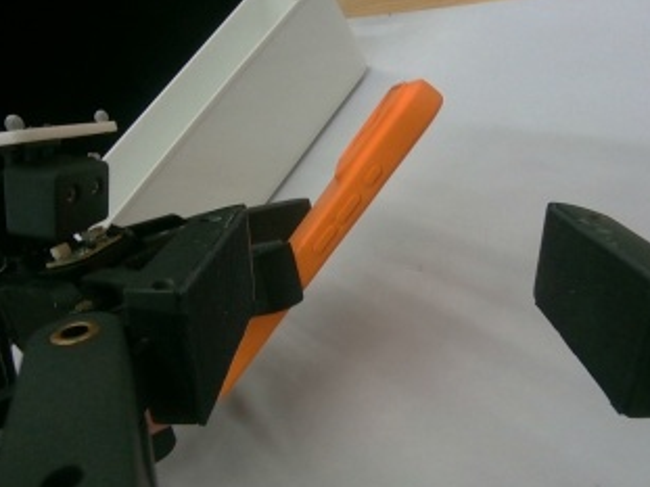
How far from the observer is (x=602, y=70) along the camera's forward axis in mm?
272

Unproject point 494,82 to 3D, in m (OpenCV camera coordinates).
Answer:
(0.123, -0.117, 0.321)

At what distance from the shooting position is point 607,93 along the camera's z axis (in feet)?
0.853

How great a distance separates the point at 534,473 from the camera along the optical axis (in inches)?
7.03

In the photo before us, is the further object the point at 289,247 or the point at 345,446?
the point at 345,446

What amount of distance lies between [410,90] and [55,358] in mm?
125

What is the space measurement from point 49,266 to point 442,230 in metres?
0.201

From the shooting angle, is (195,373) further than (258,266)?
No

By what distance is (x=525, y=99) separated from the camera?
295 millimetres

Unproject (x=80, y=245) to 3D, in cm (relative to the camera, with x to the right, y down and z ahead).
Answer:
(-10.9, 0.1, 21.2)

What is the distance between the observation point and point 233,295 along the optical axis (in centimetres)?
9.6

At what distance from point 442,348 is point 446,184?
0.113 m

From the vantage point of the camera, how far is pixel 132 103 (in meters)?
0.647

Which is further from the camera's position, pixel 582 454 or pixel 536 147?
pixel 536 147

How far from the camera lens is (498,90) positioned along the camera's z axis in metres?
0.314

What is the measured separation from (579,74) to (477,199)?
0.110 meters

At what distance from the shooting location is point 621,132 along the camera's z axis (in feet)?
0.788

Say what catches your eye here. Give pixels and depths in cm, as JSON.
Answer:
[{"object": "case", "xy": [370, 172], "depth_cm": 15.4}]
